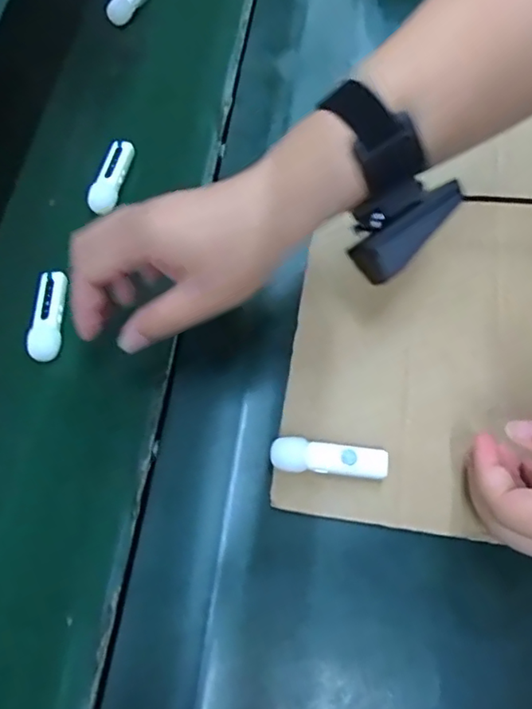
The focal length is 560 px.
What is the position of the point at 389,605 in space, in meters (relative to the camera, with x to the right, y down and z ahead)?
(0.067, 0.137, 0.296)

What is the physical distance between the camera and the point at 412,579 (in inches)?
11.83

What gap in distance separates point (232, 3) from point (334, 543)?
505mm

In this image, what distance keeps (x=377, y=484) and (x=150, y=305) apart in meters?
0.162

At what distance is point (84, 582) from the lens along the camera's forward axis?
31.3 centimetres

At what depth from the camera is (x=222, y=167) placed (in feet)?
1.435

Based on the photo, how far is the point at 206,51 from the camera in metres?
0.514

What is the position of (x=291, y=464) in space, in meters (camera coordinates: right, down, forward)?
(0.014, 0.062, 0.310)

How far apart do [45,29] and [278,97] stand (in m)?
0.275

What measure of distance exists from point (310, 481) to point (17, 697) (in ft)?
0.635

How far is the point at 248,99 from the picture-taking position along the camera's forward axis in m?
0.470

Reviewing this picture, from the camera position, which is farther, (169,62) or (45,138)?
(169,62)

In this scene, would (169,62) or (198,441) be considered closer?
(198,441)

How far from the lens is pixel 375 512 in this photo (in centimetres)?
30.9

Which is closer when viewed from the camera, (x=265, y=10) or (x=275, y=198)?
(x=275, y=198)

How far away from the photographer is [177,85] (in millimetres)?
511

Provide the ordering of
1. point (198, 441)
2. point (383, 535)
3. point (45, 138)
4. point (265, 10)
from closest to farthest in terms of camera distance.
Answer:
point (383, 535)
point (198, 441)
point (45, 138)
point (265, 10)

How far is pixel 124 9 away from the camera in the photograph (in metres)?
0.526

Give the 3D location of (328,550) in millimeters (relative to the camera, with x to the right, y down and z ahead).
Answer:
(35, 110, 306)

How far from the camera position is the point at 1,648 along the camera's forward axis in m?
0.305

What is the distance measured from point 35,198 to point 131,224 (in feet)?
0.609

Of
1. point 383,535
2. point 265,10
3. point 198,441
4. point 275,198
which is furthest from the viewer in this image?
point 265,10

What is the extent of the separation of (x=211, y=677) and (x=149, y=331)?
0.596 ft
